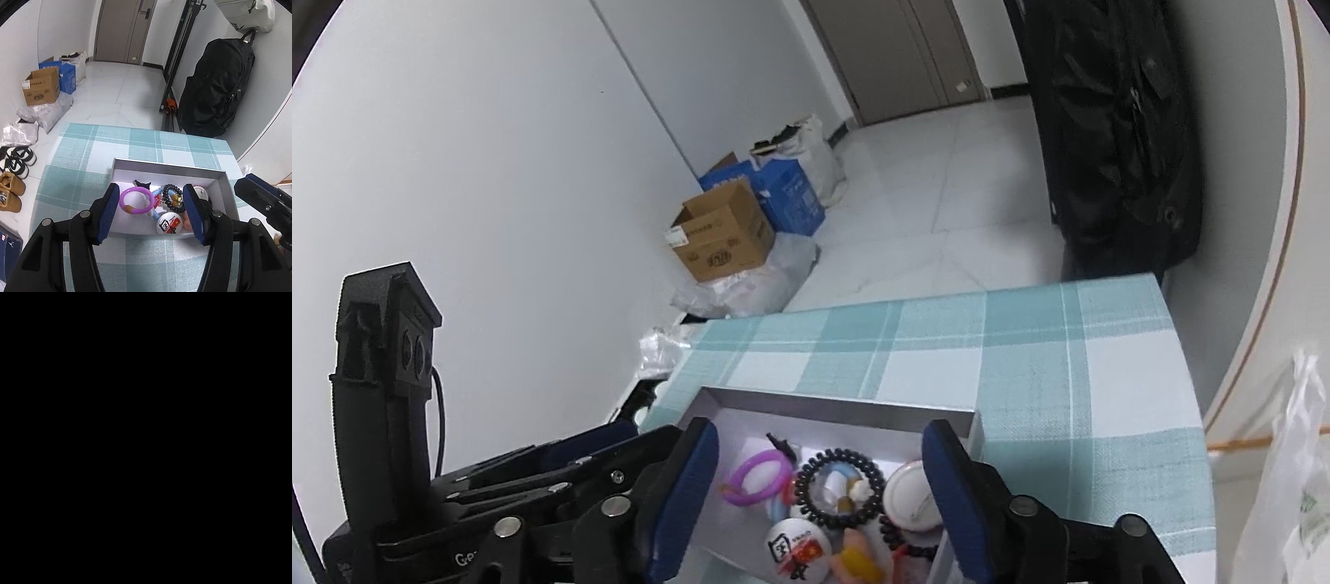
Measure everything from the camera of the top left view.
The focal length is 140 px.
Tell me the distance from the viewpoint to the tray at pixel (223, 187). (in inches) 7.8 inches.
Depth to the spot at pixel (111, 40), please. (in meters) 1.740 meters.
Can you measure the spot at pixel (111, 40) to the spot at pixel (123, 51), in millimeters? 298 millimeters.
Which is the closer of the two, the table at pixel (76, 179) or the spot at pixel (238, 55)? The table at pixel (76, 179).
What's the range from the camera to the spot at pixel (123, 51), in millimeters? 1907 millimeters.
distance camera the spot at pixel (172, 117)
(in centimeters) 107.6 centimeters.
